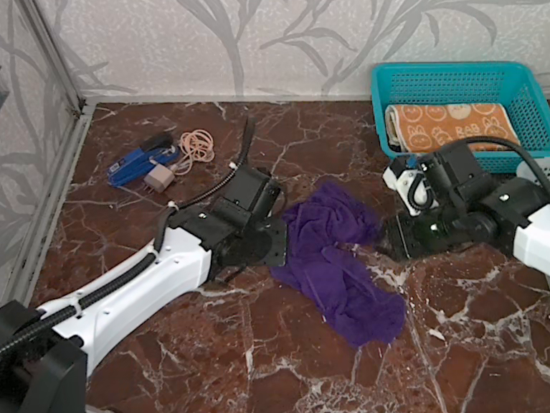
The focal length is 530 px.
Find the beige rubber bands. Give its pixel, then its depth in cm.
(196, 145), 114.8 cm
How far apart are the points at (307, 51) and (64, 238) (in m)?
0.635
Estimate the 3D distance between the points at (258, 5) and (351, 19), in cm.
20.0
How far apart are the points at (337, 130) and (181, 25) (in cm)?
41.0
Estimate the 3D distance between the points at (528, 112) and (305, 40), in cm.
50.7
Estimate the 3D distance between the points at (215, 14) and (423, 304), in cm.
70.9
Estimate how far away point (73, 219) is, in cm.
104.6
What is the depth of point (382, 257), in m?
0.990
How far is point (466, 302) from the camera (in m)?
0.938
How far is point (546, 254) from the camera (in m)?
0.550
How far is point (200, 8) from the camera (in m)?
1.099
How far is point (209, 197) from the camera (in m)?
0.682
